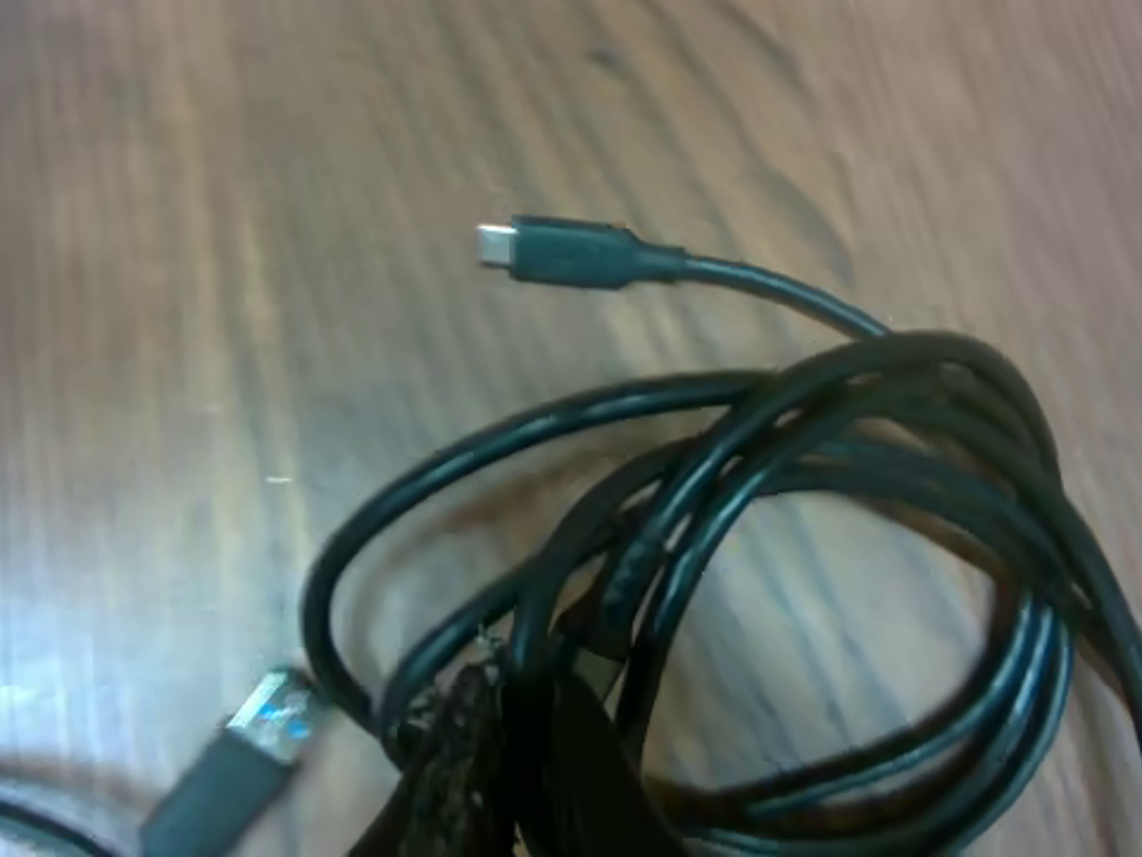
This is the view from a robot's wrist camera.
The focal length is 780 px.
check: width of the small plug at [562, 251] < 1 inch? Yes.
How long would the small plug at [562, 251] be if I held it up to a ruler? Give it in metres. 0.042 metres.
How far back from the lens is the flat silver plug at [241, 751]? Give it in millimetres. 139 millimetres.
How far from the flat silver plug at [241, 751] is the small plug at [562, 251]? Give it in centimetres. 11.2 centimetres.
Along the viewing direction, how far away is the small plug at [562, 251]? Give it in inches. 6.2 inches.
